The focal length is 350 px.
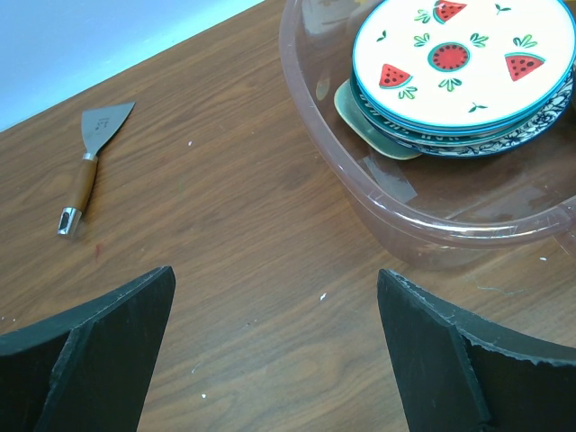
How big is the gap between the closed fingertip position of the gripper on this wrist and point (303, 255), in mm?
230

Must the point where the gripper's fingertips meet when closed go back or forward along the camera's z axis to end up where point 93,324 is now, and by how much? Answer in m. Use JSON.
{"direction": "back", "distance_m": 0.062}

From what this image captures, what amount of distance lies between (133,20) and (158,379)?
517mm

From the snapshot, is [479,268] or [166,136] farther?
[166,136]

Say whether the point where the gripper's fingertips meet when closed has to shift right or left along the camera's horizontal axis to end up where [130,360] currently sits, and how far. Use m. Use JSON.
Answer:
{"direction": "left", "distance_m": 0.042}

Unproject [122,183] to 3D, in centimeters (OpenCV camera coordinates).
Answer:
(-22.8, -4.8, 46.5)

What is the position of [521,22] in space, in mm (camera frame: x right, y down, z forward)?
(229, -197, 349)

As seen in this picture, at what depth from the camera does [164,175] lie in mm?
458

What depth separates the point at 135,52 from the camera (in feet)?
1.858

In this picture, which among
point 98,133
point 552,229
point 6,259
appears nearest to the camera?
point 552,229

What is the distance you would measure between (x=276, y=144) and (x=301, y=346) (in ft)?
0.796

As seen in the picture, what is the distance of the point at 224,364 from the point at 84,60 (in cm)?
52.0

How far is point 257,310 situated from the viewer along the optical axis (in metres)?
0.362

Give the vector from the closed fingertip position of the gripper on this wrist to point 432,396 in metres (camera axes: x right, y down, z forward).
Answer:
(0.045, 0.022, -0.057)

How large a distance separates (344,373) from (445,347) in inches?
10.37

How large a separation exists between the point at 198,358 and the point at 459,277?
10.66 inches

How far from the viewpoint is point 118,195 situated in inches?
18.03

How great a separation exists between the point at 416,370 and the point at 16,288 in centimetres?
50.3

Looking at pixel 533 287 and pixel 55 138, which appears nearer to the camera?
pixel 533 287

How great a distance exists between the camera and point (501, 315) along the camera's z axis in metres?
0.317

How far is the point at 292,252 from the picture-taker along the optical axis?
0.381 metres

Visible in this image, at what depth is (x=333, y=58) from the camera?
395 millimetres

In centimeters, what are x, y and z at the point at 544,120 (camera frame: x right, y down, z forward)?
(23.5, -9.3, 32.5)

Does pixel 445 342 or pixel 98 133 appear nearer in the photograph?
pixel 445 342

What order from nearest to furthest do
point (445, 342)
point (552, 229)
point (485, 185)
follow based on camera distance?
point (445, 342) → point (552, 229) → point (485, 185)

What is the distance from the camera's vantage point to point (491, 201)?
360 mm

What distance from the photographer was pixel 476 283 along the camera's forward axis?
1.090ft
